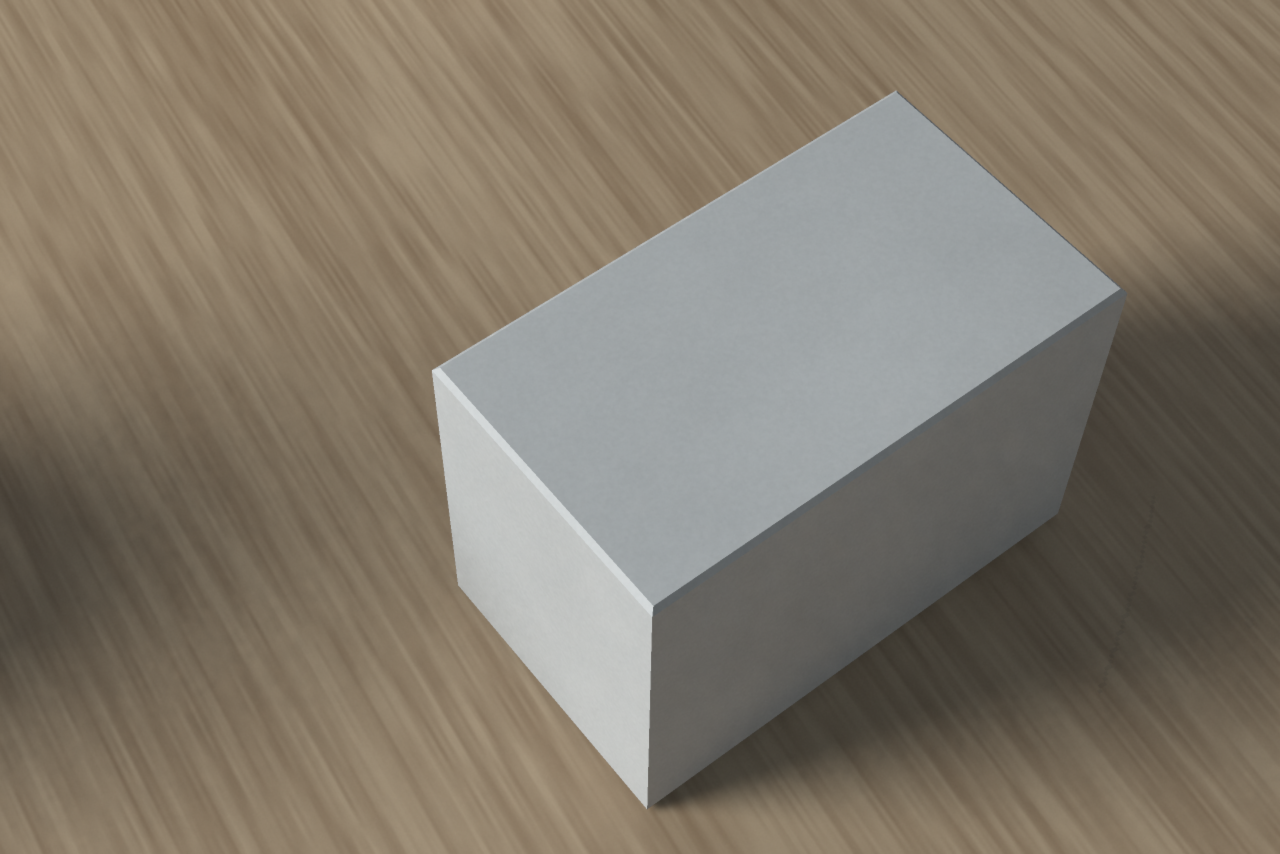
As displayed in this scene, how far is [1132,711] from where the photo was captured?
32.1 cm

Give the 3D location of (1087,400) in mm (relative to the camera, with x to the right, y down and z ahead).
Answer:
(65, -4, 312)

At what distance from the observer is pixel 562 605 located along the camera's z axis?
292mm

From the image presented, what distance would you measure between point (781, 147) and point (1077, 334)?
105mm

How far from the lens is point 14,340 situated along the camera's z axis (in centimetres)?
35.8

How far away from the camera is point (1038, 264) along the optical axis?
29.4 centimetres

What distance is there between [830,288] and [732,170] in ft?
0.30

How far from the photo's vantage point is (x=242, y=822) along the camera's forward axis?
310mm

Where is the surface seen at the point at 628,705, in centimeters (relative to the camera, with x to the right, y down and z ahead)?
(-0.2, 3.8, 29.1)

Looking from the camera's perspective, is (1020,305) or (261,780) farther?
(261,780)

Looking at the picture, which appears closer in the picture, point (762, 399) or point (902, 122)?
point (762, 399)

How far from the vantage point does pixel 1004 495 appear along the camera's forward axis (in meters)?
0.32

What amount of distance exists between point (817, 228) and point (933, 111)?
0.10 m

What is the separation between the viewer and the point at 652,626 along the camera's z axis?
0.872 feet

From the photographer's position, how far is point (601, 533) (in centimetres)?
27.0

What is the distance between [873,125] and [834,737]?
0.09 metres
